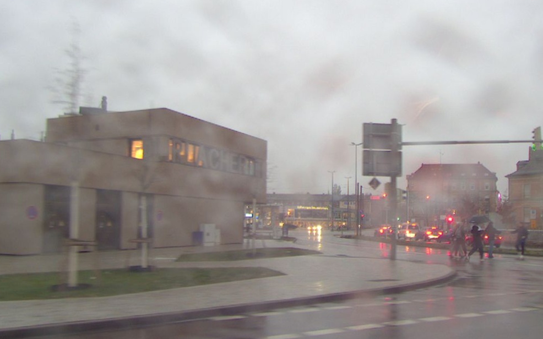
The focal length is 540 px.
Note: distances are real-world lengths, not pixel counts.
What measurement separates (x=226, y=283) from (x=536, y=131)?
21.1 meters

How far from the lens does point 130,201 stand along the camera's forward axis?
91.5 feet

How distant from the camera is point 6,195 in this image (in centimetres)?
2226

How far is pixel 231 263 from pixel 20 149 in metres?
9.98

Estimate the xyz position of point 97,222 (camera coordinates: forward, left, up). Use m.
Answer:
(26.11, 8.37, -2.45)

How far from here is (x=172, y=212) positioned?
99.9 feet

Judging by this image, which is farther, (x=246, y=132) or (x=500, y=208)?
(x=500, y=208)

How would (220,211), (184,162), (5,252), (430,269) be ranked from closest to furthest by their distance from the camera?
(430,269), (5,252), (184,162), (220,211)

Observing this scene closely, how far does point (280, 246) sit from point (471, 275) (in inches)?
394

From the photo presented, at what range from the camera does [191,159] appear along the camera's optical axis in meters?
33.0

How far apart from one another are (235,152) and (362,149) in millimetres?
14846

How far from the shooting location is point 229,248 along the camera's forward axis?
1105 inches

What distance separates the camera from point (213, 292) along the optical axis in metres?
10.6

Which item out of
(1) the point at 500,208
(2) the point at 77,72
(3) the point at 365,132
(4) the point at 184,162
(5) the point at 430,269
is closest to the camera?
(2) the point at 77,72

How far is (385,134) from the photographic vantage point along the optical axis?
25.1m

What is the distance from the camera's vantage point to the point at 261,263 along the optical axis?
18626mm

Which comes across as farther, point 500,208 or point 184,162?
point 500,208

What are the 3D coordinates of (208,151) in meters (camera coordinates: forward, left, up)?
(34.74, 3.98, 1.10)

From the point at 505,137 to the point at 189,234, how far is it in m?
18.2

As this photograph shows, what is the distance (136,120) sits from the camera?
102 feet

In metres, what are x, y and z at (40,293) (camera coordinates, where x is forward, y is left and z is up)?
(10.60, 4.53, -2.34)

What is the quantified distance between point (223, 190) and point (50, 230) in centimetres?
1434

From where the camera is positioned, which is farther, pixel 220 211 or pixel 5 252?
pixel 220 211
